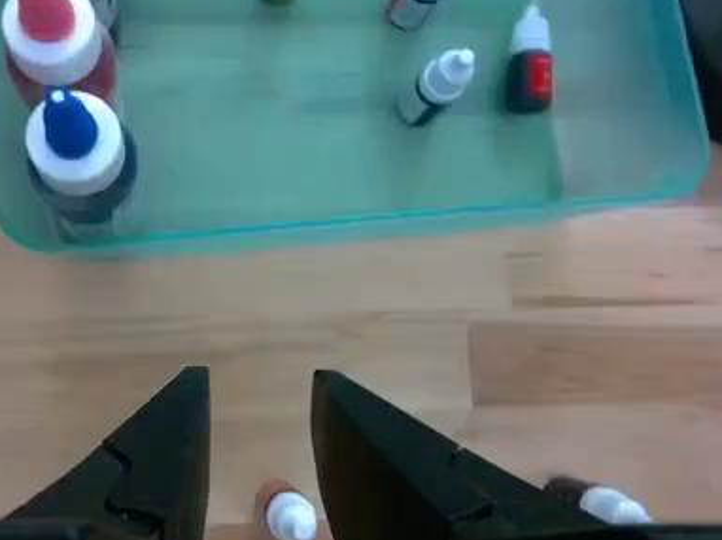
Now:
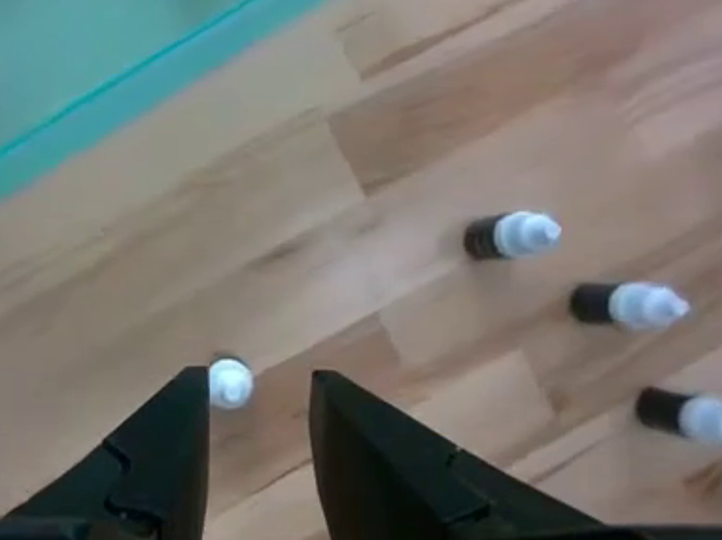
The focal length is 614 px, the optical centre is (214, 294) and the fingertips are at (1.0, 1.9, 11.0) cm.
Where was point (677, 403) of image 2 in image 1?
out of view
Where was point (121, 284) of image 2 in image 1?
[230, 378]
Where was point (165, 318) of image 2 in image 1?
[252, 424]
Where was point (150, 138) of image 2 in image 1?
[314, 269]
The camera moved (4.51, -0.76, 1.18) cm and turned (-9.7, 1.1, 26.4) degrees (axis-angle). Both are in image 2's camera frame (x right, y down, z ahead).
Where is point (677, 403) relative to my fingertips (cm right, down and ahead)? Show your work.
Match in image 1: out of view, so can't triangulate
Depth ≈ 25.1 cm
Right of the camera ≈ 19.2 cm
Down from the camera ≈ 4.5 cm
From the fingertips = (right, down, depth) − fingertips = (19.2, 4.5, 25.1) − (1.0, 1.9, 11.0) = (18.2, 2.6, 14.1) cm
Between the fingers? no
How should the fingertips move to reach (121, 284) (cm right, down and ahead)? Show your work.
Match in image 1: (230, 378)
Lens distortion: small
Without the rotation = (230, 378) rotated by (9.7, -1.1, -26.4) degrees = (230, 264)
Shift in x = 230 − 121 = 109 px
Pixels from centre = 230 − 214 = 16 px
Depth = (focal length × move right − pixels from centre × move ahead) ÷ shift = (614 × 4.51 − 16 × 1.18) ÷ 109 = (2769.14 − 18.88) ÷ 109 = 2750.26 ÷ 109 = 25.2 cm
Right of the camera = (x − centre x) × depth ÷ focal length = (121 − 214) × 25.2 ÷ 614 = -3.8 cm
Down from the camera = (y − centre y) × depth ÷ focal length = (284 − 294) × 25.2 ÷ 614 = -0.4 cm
From the fingertips = (right, down, depth) − fingertips = (-3.8, -0.4, 25.2) − (1.0, 1.9, 11.0) = (-4.8, -2.3, 14.2) cm
Between the fingers? no
